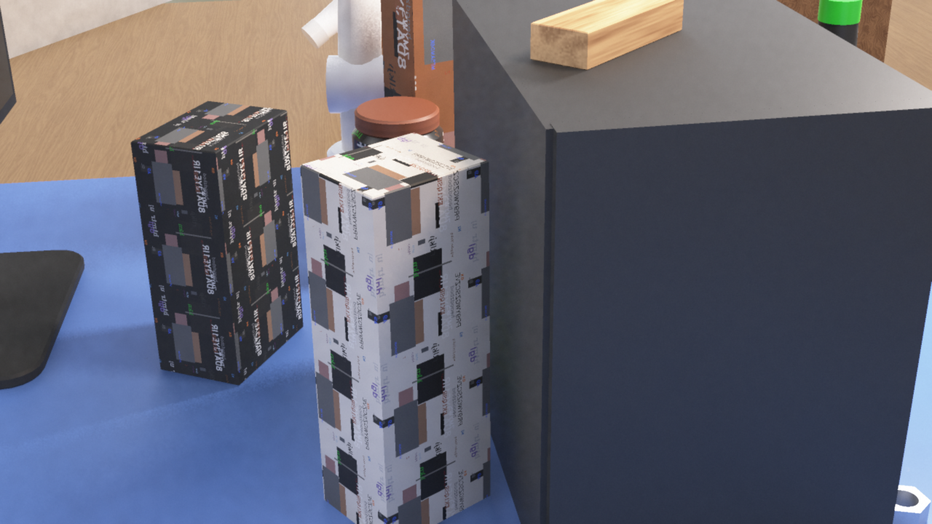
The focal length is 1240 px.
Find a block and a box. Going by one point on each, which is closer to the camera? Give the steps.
Block: pixel (603, 30), depth ≈ 65.7 cm
Box: pixel (220, 239), depth ≈ 82.1 cm
Depths: 65.7 < 82.1
Closer to the camera: block
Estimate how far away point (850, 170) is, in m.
0.60
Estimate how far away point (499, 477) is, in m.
0.76
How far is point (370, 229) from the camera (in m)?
0.62
